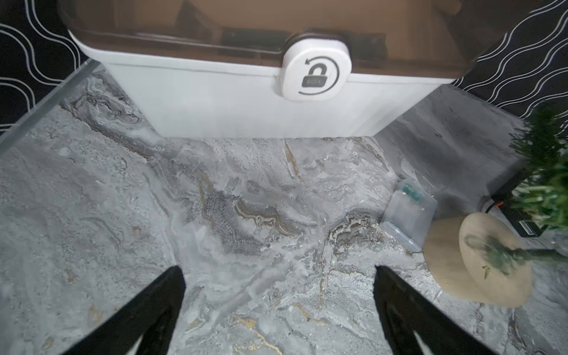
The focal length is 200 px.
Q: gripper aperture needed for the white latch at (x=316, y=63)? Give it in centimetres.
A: 5.0 cm
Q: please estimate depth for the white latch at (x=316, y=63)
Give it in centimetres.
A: 13.9 cm
